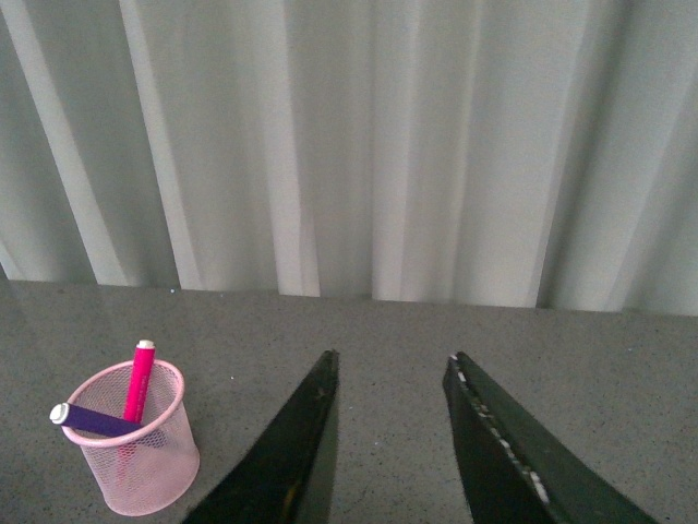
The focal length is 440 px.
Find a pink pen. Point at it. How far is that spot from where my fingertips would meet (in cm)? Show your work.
Where the fingertips would meet: at (383, 365), depth: about 10.0 cm
Pink pen: at (144, 357), depth: about 34.7 cm
Ahead = object depth - fingertip depth = 34.7 - 10.0 = 24.7 cm
Right of the fingertips: about -17.2 cm
Down from the fingertips: about 5.0 cm
Straight-line distance = sqrt(ahead^2 + right^2 + down^2) = sqrt(24.7^2 + (-17.2)^2 + 5.0^2) = 30.5 cm
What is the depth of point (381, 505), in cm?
36.4
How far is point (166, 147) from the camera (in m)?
0.541
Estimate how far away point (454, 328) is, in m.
0.577
